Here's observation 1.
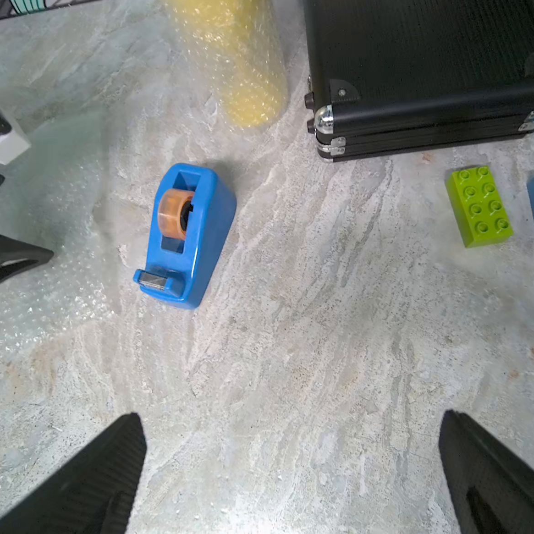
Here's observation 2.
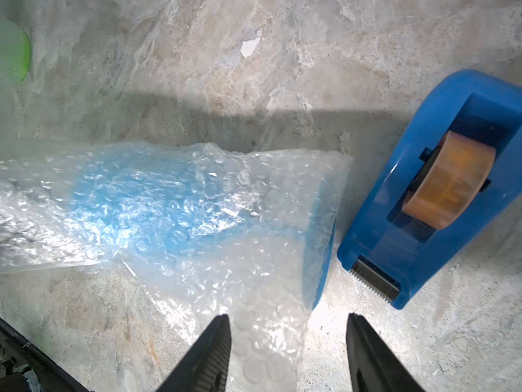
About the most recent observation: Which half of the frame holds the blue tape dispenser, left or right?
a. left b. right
b.
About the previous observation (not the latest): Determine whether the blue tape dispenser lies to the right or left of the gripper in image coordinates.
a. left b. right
a.
